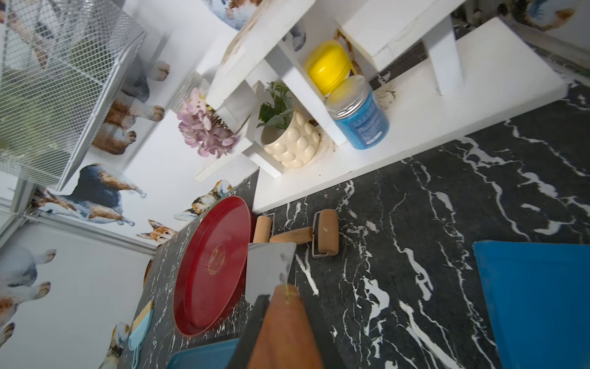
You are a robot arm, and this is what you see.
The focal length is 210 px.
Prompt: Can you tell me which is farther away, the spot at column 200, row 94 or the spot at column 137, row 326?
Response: The spot at column 137, row 326.

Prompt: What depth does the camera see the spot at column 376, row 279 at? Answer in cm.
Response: 24.9 centimeters.

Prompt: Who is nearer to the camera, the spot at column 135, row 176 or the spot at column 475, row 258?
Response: The spot at column 475, row 258.

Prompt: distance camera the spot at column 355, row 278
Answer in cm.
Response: 26.7 centimeters.

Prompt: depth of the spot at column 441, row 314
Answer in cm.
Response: 19.7 centimeters.

